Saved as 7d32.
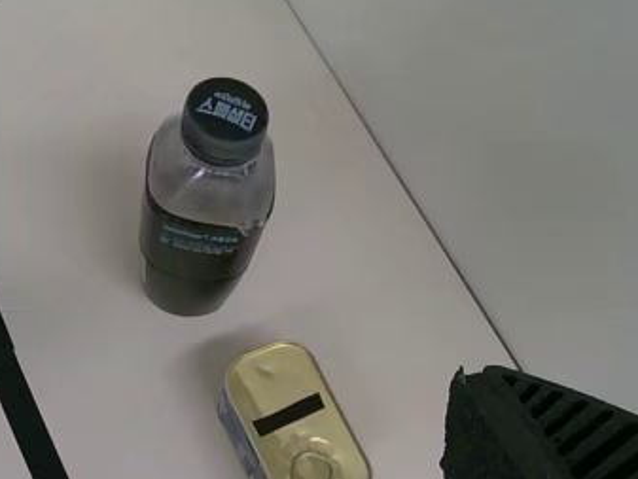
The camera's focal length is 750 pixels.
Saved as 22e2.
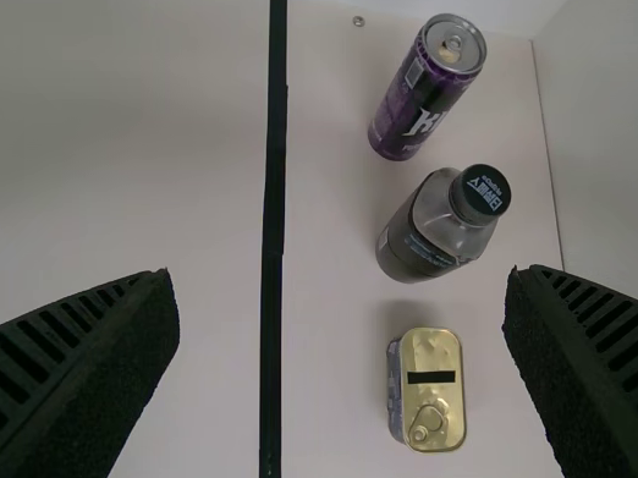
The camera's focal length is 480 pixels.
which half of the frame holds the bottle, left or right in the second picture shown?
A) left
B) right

B) right

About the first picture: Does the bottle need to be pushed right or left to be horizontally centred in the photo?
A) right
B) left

A) right

